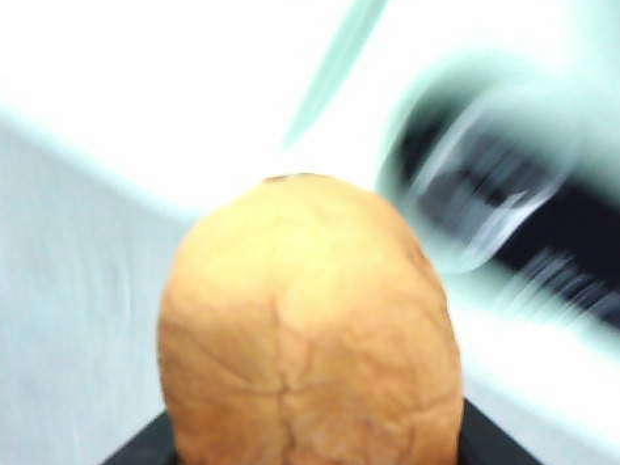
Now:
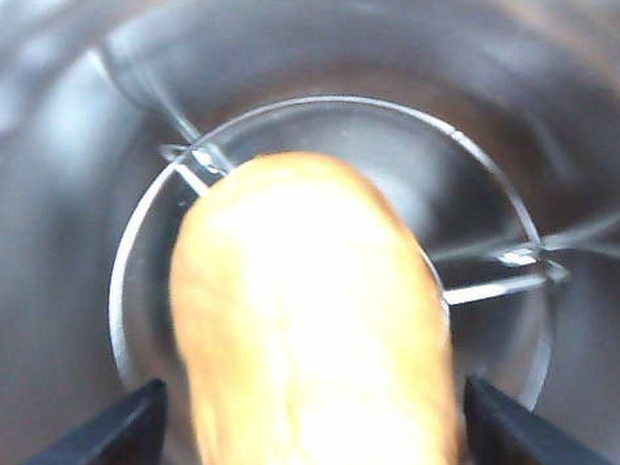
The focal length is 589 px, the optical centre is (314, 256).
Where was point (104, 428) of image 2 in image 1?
on the gripper
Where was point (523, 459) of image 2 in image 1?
on the gripper
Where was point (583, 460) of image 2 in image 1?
on the gripper
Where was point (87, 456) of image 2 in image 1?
on the gripper
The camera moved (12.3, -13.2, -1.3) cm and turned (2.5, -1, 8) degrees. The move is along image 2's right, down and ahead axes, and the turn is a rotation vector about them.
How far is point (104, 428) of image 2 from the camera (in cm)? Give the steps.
In image 1: it moves with the camera, so can't triangulate
Depth by eye ~ 9.9 cm
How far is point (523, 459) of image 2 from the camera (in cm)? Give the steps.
In image 1: it moves with the camera, so can't triangulate
Depth by eye ~ 9.2 cm
